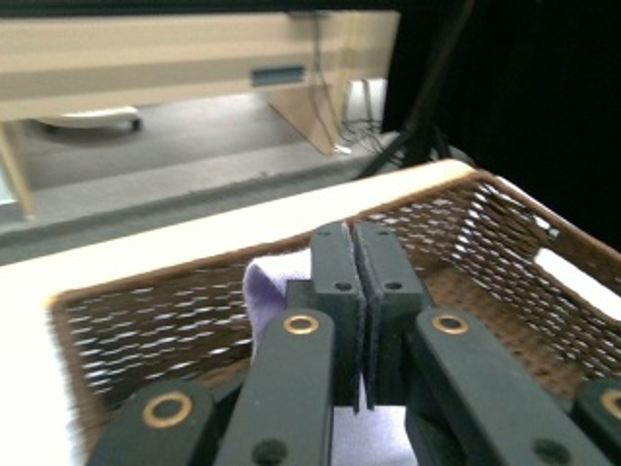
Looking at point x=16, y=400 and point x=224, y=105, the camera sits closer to point x=16, y=400.
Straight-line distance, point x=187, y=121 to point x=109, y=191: 2ft.
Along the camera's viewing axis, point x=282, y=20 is 5ft out.
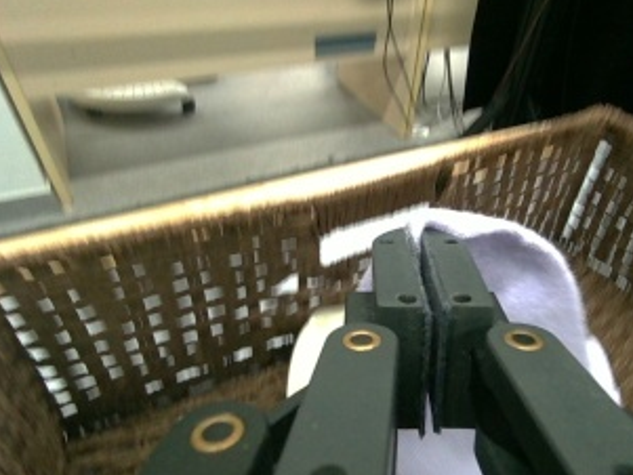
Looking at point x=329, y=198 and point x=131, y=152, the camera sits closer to point x=329, y=198.
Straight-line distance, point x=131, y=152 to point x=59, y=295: 5ft.
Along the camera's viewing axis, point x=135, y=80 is 4ft out.
